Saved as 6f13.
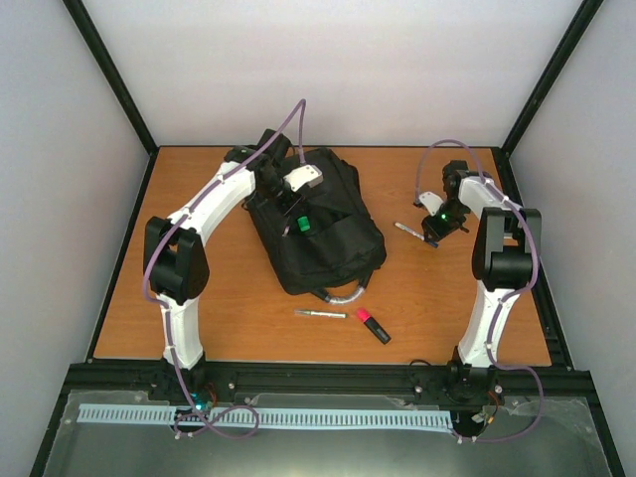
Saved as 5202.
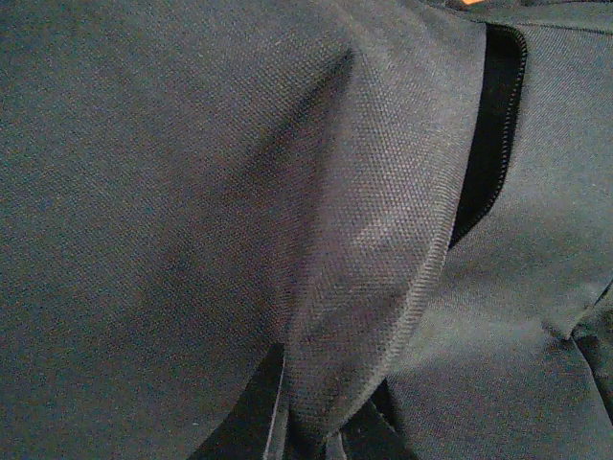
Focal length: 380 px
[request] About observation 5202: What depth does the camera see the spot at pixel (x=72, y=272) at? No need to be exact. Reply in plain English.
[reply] That's 0.12 m.
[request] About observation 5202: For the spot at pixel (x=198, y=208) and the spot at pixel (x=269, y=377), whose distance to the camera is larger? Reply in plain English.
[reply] Farther: the spot at pixel (x=198, y=208)
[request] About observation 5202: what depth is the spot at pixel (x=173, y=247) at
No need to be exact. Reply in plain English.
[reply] 0.13 m.
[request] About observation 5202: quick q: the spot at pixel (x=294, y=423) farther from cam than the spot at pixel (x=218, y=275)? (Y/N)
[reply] N.
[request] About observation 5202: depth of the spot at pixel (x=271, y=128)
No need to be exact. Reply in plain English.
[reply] The depth is 0.11 m.
